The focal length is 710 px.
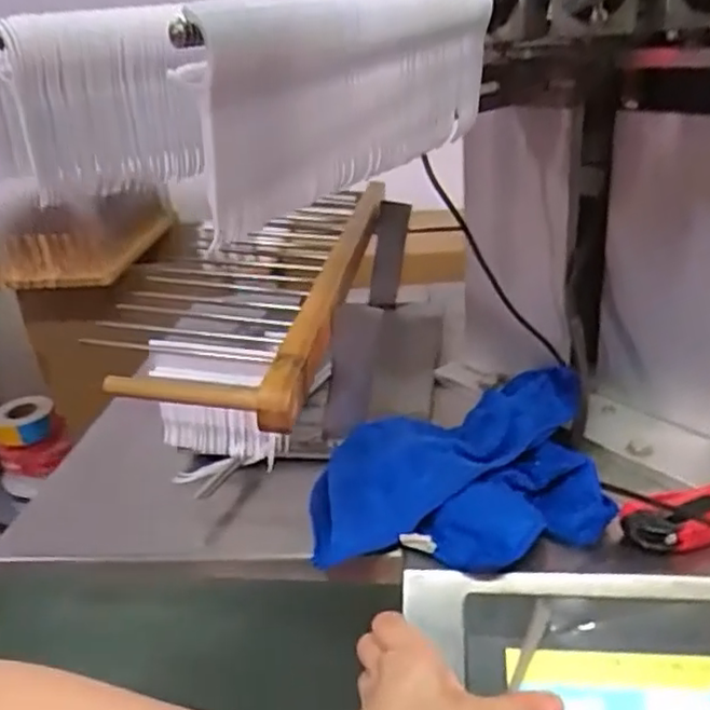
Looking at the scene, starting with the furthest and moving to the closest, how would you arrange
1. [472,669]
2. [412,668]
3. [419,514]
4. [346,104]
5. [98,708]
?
[419,514]
[472,669]
[412,668]
[98,708]
[346,104]

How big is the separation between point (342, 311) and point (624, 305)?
0.217m

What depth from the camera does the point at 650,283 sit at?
51.5 centimetres

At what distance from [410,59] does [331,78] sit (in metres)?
0.063

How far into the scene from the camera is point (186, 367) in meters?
0.456

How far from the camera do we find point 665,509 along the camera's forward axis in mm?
435

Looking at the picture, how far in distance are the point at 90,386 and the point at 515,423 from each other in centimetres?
153.1

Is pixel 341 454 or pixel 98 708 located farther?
pixel 341 454

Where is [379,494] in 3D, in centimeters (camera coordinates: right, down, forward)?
(1.6, 9.3, 47.4)

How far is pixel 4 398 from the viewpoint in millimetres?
1966

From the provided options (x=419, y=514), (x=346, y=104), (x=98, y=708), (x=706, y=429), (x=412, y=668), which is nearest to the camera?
(x=346, y=104)

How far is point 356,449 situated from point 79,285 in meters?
1.127

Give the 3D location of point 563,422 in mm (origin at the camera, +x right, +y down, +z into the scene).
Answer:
(150, 48, 510)

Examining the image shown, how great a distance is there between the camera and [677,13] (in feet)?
1.124

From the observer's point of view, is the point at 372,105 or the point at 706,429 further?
the point at 706,429

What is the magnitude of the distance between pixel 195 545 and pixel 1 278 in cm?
124.8

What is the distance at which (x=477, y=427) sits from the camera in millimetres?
518

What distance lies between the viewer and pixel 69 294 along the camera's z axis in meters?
1.496

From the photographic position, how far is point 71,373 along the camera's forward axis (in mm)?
1780

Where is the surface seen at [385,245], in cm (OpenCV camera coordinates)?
(3.3, -11.8, 76.3)

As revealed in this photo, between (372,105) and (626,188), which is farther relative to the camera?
(626,188)

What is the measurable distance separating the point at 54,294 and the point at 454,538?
1303mm

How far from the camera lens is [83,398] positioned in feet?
6.138
